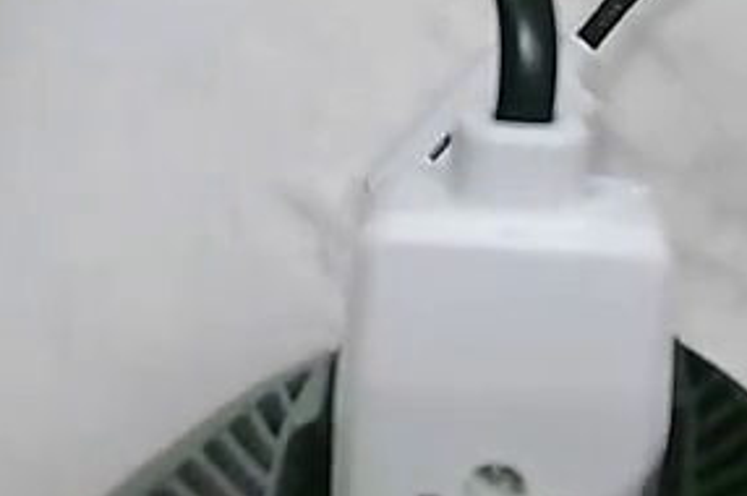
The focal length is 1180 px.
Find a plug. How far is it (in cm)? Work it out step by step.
Position in the image: (510, 348)
Edges: (335, 398), (669, 416)
Apparent size = √((669 − 335)² + (416 − 398)²) = 334 px
Physical size ≈ 3.1 cm
Depth = focal length × physical size ÷ apparent size = 1180 × 3.1 ÷ 334 = 11.0 cm
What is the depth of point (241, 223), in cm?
29.3
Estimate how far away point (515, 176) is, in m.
0.108
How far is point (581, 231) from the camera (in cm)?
10.7
